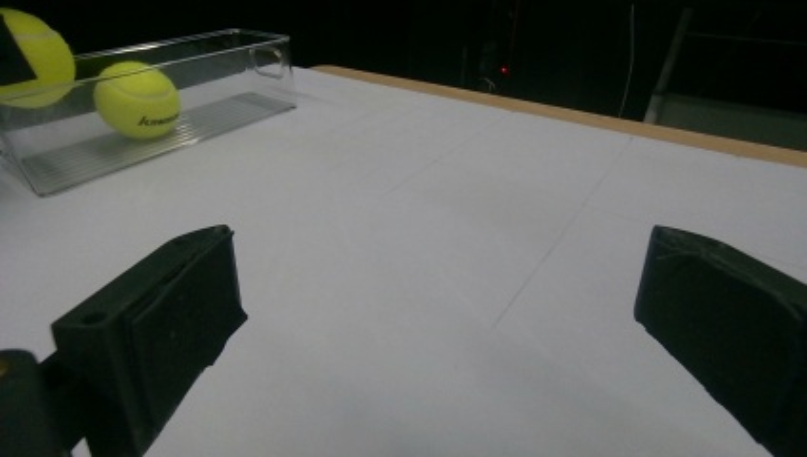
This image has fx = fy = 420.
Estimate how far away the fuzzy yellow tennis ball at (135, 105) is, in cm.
33.6
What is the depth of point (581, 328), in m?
0.193
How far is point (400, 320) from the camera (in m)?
0.198
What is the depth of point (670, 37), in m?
1.258
